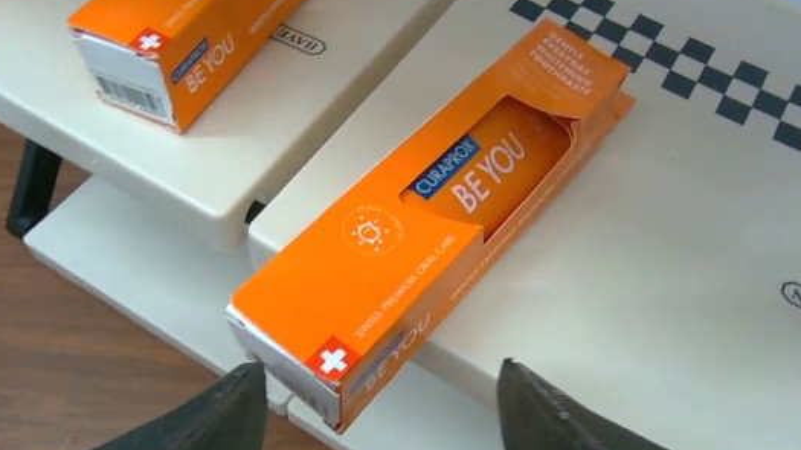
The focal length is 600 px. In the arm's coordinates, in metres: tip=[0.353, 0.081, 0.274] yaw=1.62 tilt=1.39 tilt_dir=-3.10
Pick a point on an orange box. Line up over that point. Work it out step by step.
Orange box: at (348, 301)
Going straight down, the gripper lands at: (380, 376)
Error right in the image ≈ -0.008 m
Error up in the image ≈ 0.016 m
Image right, in the arm's axes = (cos(yaw), sin(yaw)) = (cos(1.62), sin(1.62)) = (-0.049, 0.999)
Image up, in the arm's axes = (-sin(yaw), cos(yaw)) = (-0.999, -0.049)
Move = error right × image right + error up × image up = -0.008 × (-0.049, 0.999) + 0.016 × (-0.999, -0.049) = (-0.016, -0.009) m
New position = tip + move = (0.353, 0.081) + (-0.016, -0.009) = (0.337, 0.072) m
Distance to move = √((-0.016)² + (-0.009)²) = 0.018 m
Lined up already (within 0.02 m)? 0.018 < 0.02, so yes
